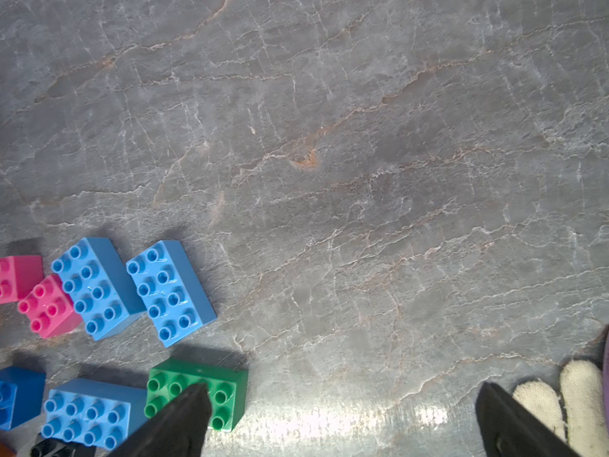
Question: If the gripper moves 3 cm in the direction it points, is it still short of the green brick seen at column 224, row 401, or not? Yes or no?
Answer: yes

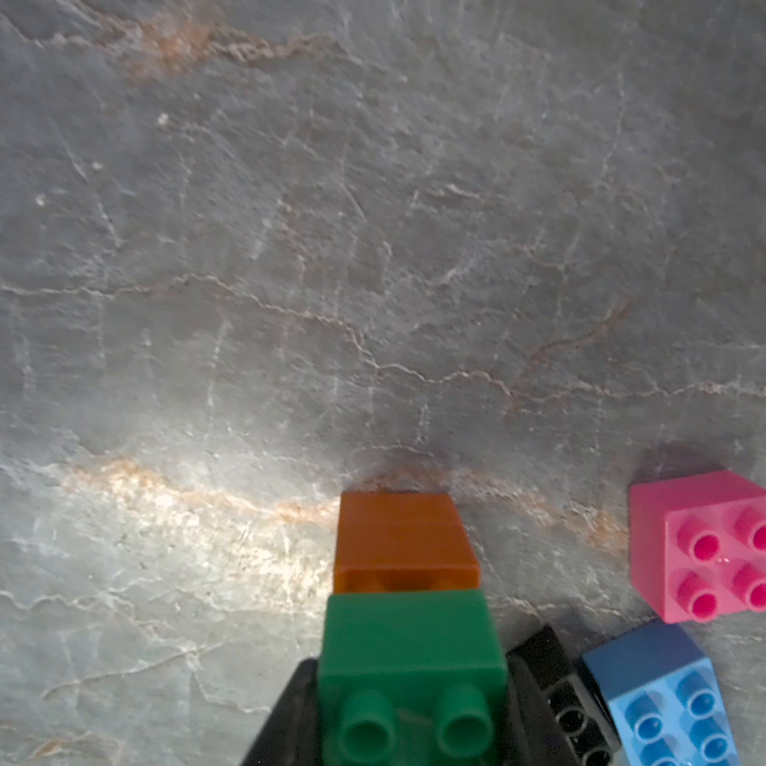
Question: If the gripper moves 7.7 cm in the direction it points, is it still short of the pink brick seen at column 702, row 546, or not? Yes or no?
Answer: no

